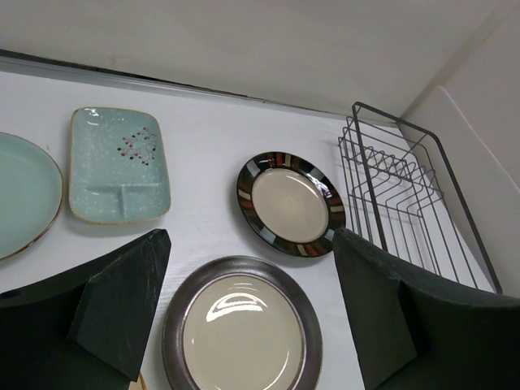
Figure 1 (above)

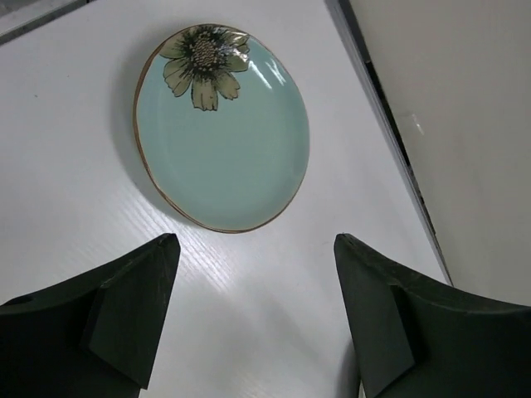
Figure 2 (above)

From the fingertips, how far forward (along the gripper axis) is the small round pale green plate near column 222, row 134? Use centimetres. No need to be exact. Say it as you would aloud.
Seventeen centimetres
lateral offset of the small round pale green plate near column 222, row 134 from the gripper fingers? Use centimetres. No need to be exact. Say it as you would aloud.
Four centimetres to the left
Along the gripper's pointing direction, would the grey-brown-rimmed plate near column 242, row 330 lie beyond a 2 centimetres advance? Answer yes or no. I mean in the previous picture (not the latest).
Yes
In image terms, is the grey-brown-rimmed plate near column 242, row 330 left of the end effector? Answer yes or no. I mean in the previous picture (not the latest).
Yes
